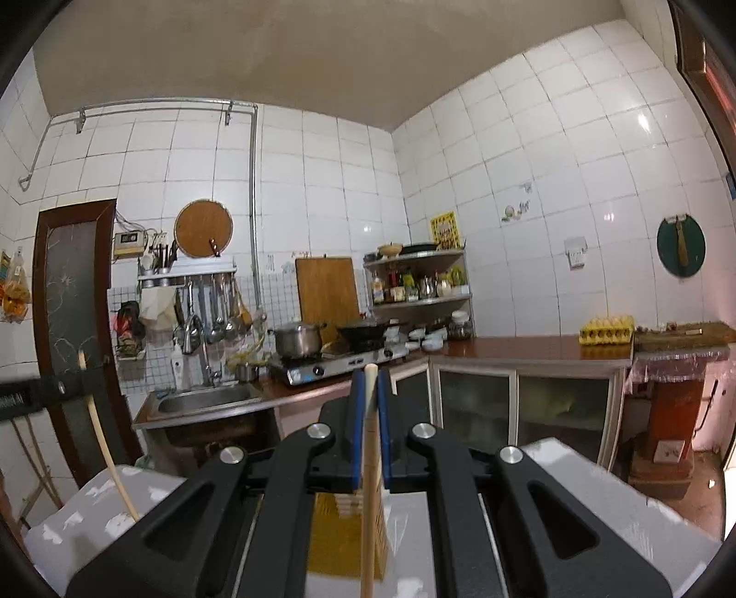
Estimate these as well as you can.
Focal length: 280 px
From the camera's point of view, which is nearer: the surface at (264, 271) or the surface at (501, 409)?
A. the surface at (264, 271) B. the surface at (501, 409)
B.
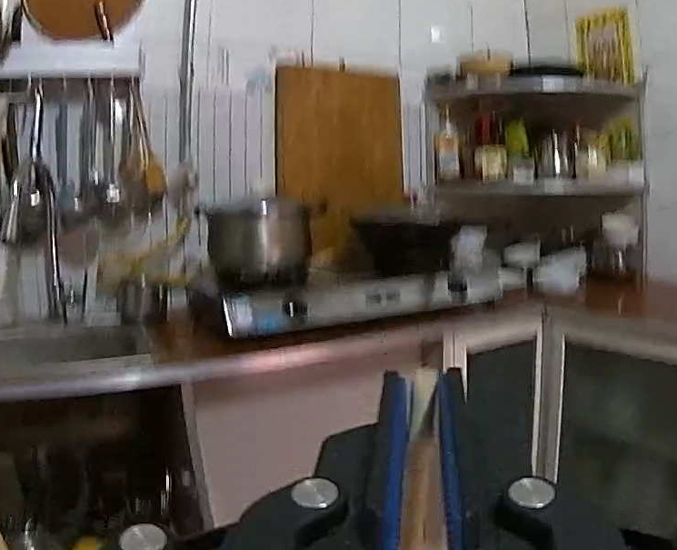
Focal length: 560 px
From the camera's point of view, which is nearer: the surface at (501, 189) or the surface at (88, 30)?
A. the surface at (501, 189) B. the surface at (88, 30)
B.
